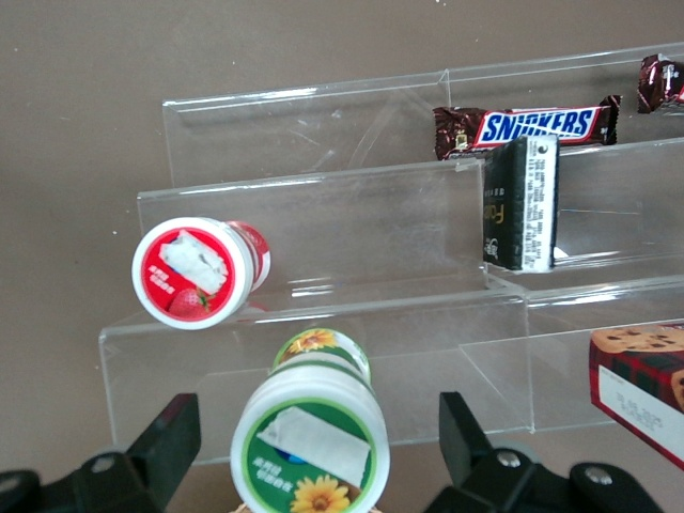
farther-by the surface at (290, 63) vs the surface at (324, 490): 0.220 meters.
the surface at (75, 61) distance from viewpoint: 0.354 meters.
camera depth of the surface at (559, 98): 0.360 meters.
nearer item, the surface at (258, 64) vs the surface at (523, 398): The surface at (523, 398).
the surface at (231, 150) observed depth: 0.360 meters.
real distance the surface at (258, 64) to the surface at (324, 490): 0.336 meters.
